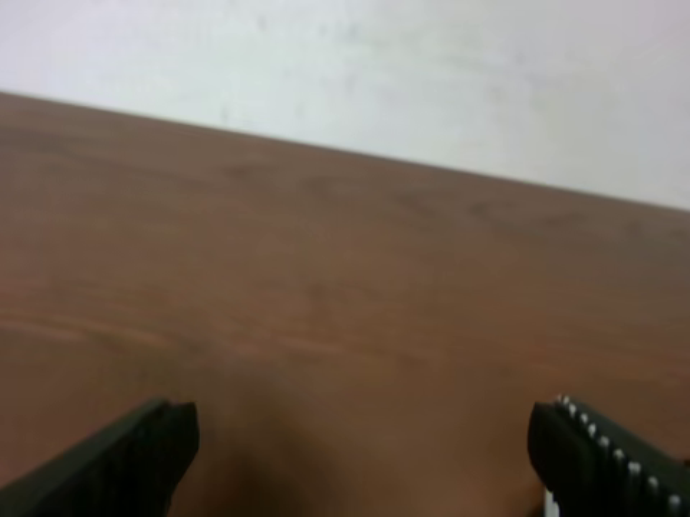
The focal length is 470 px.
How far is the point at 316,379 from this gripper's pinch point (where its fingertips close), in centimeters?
24.9

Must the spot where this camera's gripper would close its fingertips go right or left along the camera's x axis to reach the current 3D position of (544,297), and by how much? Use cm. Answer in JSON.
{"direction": "right", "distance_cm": 20.0}

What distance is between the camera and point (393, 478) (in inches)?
11.49

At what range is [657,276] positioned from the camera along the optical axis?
0.549 m

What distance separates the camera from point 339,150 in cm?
61.9

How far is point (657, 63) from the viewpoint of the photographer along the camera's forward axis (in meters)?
0.575

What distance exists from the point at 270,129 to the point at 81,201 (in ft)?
0.815

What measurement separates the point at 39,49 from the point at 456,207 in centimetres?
50.5

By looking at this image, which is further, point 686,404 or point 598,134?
point 598,134

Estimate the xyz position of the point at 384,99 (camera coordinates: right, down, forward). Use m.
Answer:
(0.050, -0.199, 0.584)

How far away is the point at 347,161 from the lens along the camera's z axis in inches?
23.55

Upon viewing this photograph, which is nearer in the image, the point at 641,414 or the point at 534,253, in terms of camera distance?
the point at 641,414

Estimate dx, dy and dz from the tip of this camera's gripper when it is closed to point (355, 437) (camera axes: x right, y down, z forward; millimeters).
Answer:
(4, 84, 213)

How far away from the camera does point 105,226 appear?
1.358ft

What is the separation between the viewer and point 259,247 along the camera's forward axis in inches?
17.11

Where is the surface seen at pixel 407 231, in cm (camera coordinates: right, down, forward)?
(6.8, -2.9, 50.6)

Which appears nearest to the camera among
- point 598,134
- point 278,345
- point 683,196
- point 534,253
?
point 278,345

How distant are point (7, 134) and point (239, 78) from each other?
246 millimetres

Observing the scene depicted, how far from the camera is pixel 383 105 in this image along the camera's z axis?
0.588m

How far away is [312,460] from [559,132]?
0.549 meters

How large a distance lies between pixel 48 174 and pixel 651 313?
628 mm

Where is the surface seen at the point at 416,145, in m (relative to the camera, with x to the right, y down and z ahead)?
(0.096, -0.152, 0.626)

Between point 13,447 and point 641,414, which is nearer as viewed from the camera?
point 13,447

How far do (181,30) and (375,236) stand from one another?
1.035ft

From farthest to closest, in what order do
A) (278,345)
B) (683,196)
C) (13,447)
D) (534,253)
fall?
1. (683,196)
2. (534,253)
3. (278,345)
4. (13,447)

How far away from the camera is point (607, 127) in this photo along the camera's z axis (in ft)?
2.052

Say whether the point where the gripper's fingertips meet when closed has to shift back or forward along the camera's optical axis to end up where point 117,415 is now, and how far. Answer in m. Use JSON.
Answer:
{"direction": "forward", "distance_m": 0.193}
